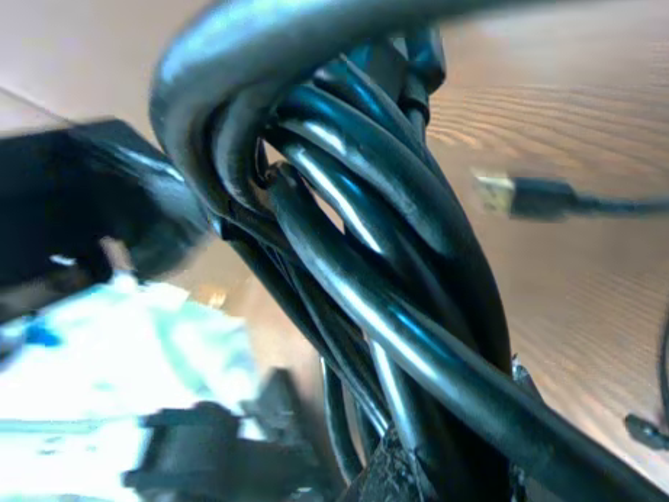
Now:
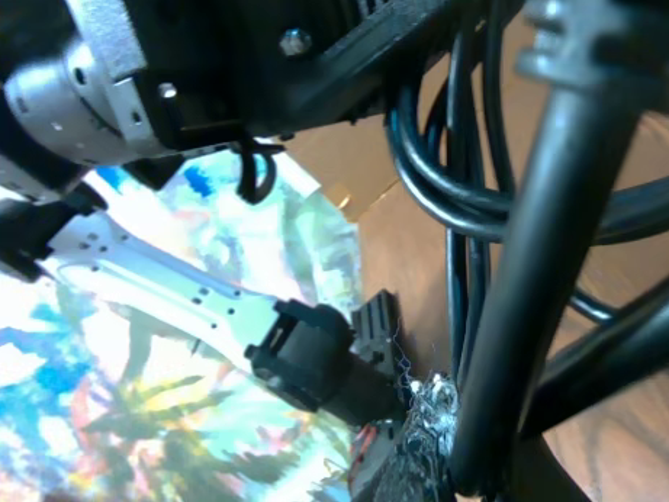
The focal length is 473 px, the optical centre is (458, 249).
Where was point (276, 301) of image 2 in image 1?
[144, 417]
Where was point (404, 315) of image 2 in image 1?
[302, 385]
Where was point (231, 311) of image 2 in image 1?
[91, 448]
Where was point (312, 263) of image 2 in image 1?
[204, 373]
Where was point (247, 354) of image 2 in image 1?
[127, 483]
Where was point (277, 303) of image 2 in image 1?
[146, 419]
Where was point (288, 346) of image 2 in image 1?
[170, 455]
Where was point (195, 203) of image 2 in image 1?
[50, 358]
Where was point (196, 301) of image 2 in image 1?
[46, 452]
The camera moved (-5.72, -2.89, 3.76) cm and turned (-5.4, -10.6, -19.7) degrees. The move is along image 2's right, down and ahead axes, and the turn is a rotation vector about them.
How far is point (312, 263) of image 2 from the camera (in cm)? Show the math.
Same point in image 1: (204, 373)
Lens distortion: small
Corrected for the turn = (204, 373) rotated by (5.4, 10.6, 19.7) degrees = (292, 249)
Parallax in x = 292 - 312 = -20 px
Pixels from centre = 292 - 458 = -166 px
Depth = (focal length × move right - pixels from centre × move ahead) / parallax = (473 × (-5.72) - (-166) × 3.76) / (-20) = (-2705.56 - (-624.16)) / (-20) = -2081.4 / (-20) = 104.1 cm
